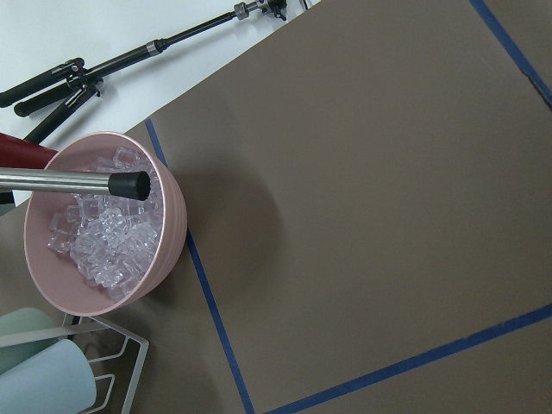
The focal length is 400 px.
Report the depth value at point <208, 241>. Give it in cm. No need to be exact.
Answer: It's 48 cm away.
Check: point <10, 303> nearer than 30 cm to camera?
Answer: no
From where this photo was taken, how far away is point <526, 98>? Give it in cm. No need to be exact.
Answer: Depth: 38 cm.
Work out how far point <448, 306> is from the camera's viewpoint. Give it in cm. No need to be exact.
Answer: Looks like 38 cm.
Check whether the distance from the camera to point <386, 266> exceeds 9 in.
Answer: yes
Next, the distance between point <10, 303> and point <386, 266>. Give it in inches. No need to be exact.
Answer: Roughly 21 in.
